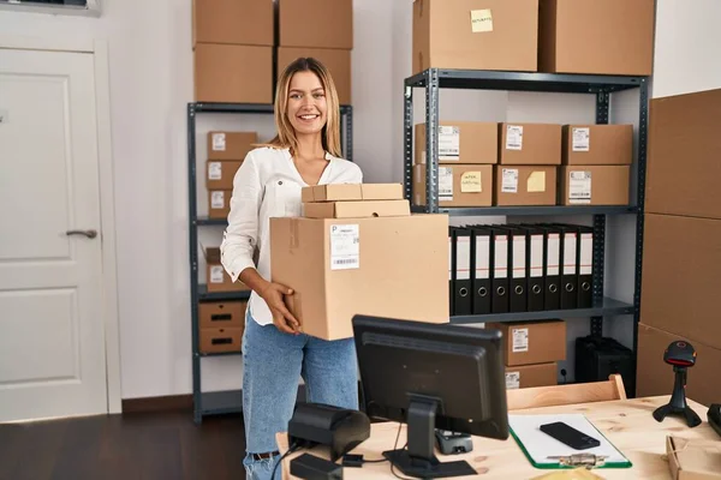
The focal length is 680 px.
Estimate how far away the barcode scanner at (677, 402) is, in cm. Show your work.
Opposite edges: (677, 340), (662, 421)
Actual span: about 19.0 cm
Span in the image = sqrt((677 - 662)^2 + (421 - 340)^2) = 82 px
Depth = focal length * actual span / span in the image = 680 * 19.0 / 82 = 157.6 cm
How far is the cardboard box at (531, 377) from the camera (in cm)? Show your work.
Opposite edges: (505, 378), (558, 373)
Actual span: about 21.7 cm
Span in the image = sqrt((558 - 505)^2 + (378 - 373)^2) = 53 px
Depth = focal length * actual span / span in the image = 680 * 21.7 / 53 = 278.4 cm
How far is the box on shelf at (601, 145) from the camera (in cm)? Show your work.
Opposite edges: (562, 144), (632, 144)
Actual span: about 28.6 cm
Span in the image = 632 - 562 = 70 px
Depth = focal length * actual span / span in the image = 680 * 28.6 / 70 = 277.8 cm
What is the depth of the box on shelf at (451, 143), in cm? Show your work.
Opposite edges: (414, 142), (498, 143)
Actual span: about 32.2 cm
Span in the image = sqrt((498 - 414)^2 + (143 - 142)^2) = 84 px
Depth = focal length * actual span / span in the image = 680 * 32.2 / 84 = 260.7 cm
